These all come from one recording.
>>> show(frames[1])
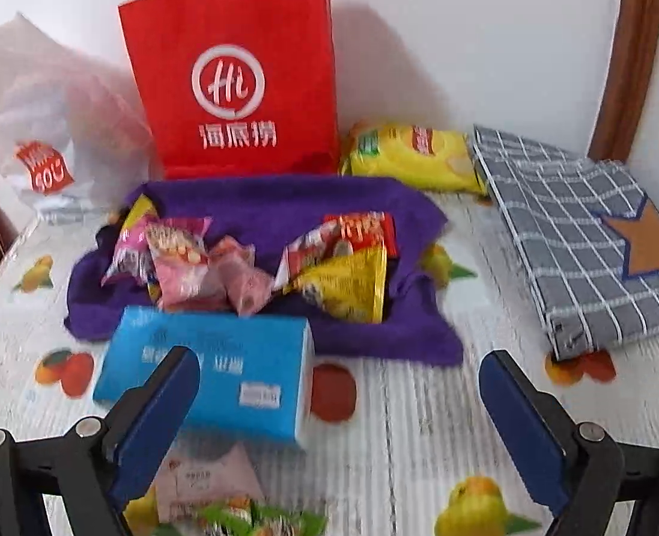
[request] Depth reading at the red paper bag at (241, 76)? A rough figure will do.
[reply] 34 cm.
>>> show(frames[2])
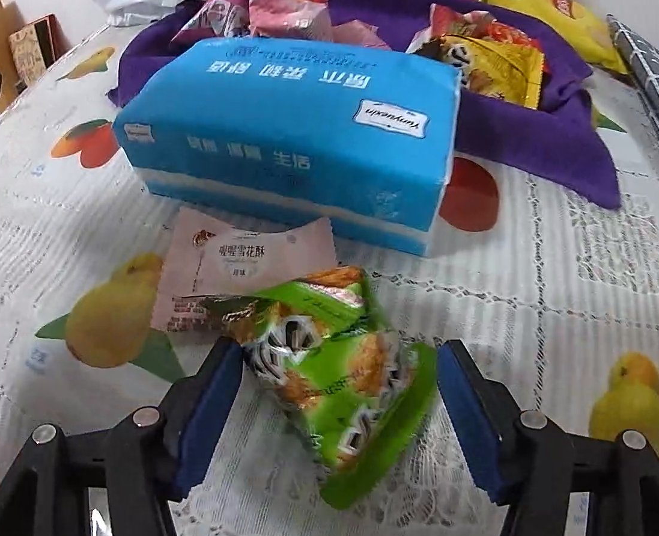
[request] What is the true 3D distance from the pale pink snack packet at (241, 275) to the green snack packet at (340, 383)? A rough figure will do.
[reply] 7 cm.
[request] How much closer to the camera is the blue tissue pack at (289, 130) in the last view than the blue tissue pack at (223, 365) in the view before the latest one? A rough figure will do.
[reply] 10 cm.
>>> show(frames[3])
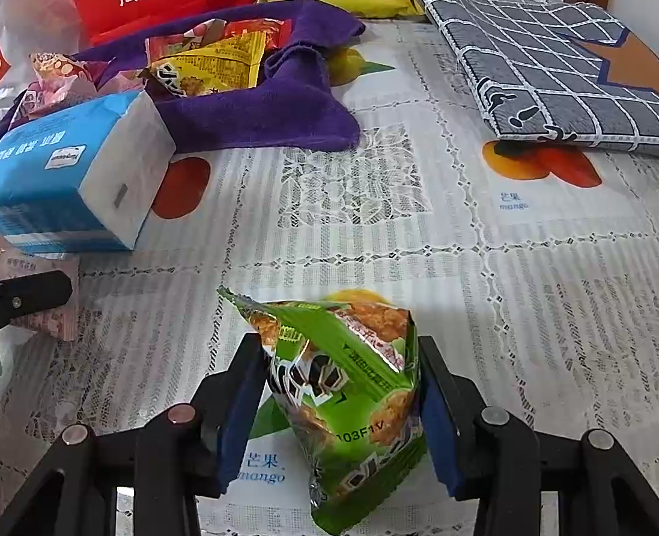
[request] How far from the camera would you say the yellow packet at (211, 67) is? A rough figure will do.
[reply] 21 cm.
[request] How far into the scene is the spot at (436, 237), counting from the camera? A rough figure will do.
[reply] 17 cm.
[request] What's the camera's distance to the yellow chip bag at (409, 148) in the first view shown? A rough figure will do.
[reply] 44 cm.
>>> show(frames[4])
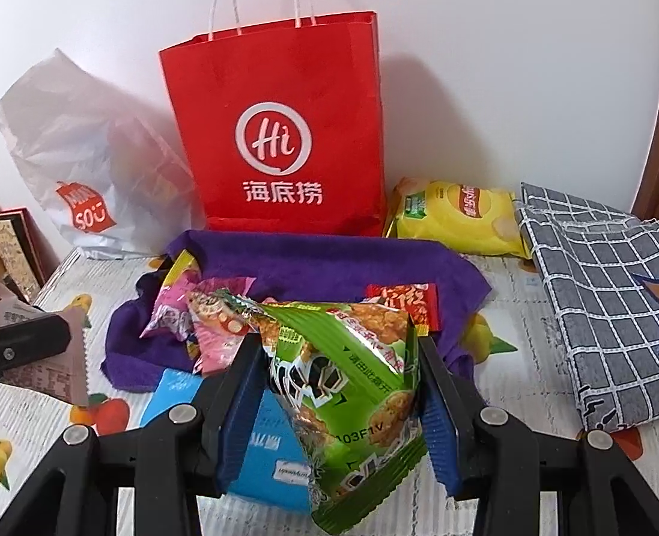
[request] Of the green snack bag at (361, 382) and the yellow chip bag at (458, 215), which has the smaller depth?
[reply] The green snack bag.
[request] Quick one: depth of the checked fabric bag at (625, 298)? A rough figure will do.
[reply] 32 cm.
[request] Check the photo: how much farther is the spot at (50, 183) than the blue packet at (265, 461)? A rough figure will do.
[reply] 17 cm.
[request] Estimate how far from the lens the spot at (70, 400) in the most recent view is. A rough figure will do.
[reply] 14 cm.
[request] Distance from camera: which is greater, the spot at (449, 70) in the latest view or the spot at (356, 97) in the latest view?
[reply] The spot at (449, 70) in the latest view.
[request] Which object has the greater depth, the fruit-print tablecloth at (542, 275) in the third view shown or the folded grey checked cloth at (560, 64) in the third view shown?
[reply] The folded grey checked cloth.
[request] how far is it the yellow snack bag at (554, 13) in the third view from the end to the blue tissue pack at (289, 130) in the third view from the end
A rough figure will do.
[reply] 36 cm.
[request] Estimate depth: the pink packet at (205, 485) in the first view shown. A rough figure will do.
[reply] 21 cm.
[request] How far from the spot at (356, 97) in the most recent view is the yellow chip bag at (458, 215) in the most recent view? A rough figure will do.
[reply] 20 cm.
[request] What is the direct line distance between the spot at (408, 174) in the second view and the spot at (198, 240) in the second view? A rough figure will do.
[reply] 9 cm.
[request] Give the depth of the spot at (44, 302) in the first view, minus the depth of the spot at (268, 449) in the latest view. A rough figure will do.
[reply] 12 cm.
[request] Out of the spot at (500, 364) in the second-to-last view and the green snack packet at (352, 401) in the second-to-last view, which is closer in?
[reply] The green snack packet at (352, 401) in the second-to-last view.
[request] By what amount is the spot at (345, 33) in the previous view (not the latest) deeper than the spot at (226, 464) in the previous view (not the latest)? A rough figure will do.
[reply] 20 cm.
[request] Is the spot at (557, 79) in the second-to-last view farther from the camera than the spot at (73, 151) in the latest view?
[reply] No.
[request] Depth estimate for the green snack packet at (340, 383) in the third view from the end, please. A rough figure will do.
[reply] 9 cm.
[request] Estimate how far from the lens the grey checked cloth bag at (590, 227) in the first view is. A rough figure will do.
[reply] 36 cm.
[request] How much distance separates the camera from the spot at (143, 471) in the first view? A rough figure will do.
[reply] 7 cm.
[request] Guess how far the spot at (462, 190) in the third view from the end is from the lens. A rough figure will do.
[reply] 19 cm.
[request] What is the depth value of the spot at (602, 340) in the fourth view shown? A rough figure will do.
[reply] 28 cm.
